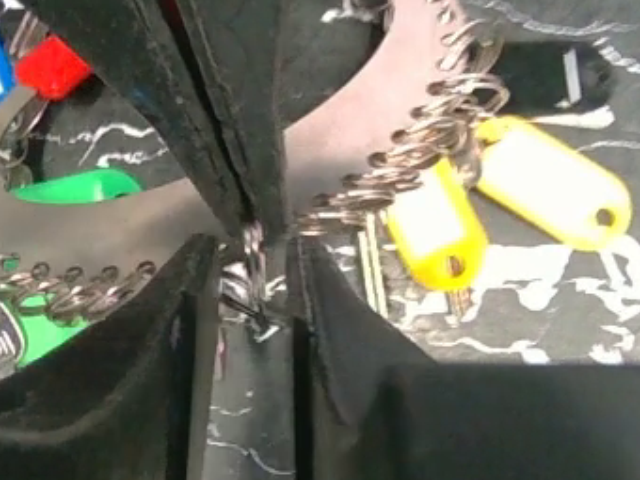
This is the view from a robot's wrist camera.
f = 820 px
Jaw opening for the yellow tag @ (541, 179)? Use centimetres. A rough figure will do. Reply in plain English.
The estimated width of the yellow tag @ (541, 179) is 2 cm.
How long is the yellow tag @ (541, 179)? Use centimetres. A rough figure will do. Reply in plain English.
Measured end to end, the yellow tag @ (541, 179) is approximately 4 cm.
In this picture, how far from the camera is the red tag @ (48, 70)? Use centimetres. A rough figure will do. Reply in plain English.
In camera coordinates, the red tag @ (48, 70) has a depth of 22 cm.
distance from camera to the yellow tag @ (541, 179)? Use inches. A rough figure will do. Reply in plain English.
The range from the camera to the yellow tag @ (541, 179) is 9 in.
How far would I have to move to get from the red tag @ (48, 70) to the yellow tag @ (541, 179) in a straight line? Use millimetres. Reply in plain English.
From the red tag @ (48, 70) to the yellow tag @ (541, 179) it is 135 mm.
